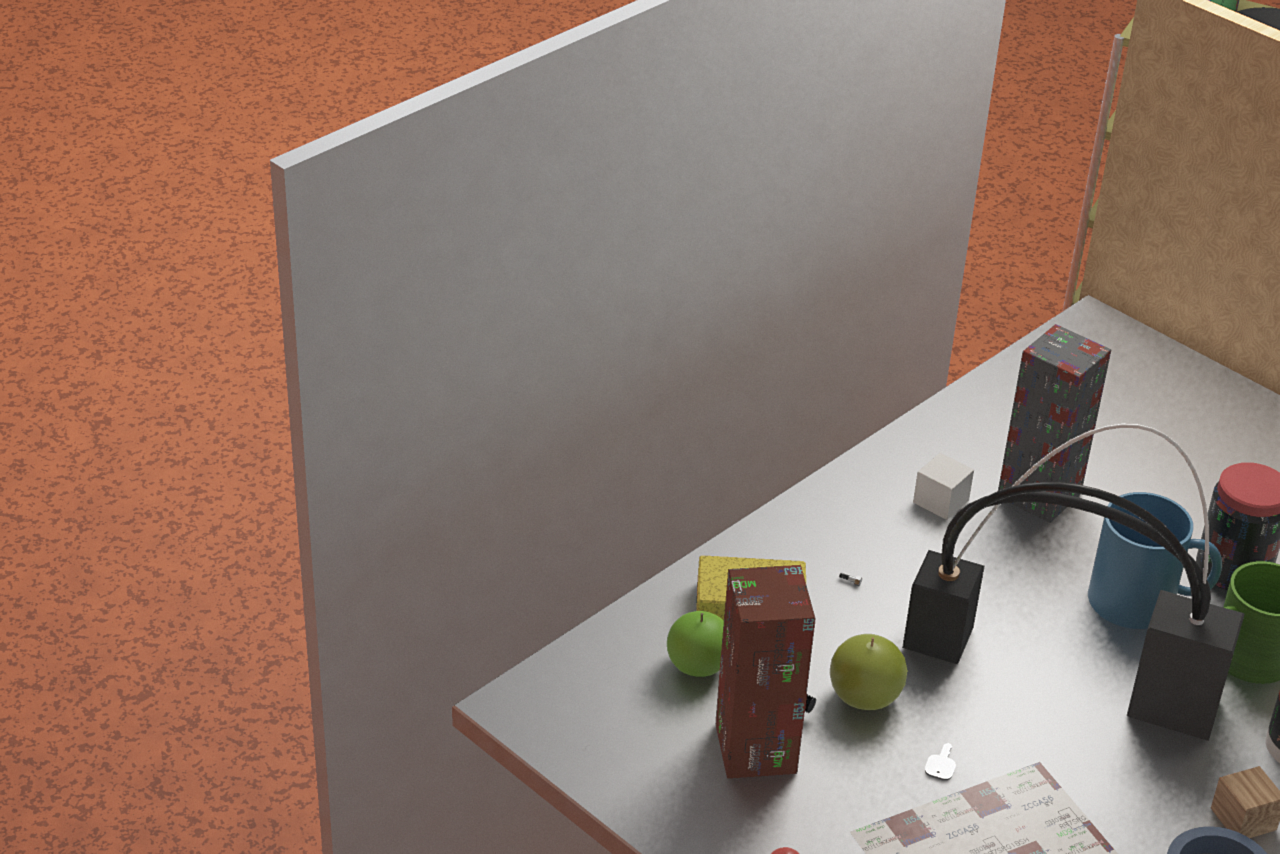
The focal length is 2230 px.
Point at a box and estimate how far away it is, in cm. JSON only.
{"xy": [764, 670], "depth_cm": 199.6}
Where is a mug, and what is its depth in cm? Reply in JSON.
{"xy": [1142, 563], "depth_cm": 220.8}
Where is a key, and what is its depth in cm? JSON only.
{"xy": [941, 765], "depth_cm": 209.8}
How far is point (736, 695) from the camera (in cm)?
201.1
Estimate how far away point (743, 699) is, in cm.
201.6
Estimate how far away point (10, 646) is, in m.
3.22
